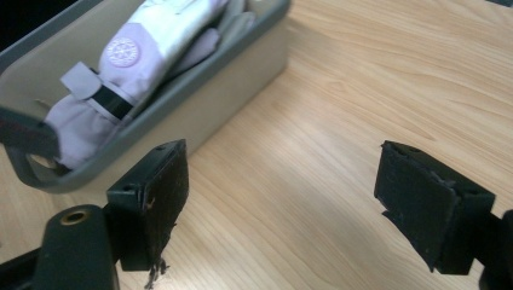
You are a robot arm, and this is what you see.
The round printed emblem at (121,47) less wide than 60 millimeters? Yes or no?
Yes
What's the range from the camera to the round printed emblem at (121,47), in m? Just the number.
0.240
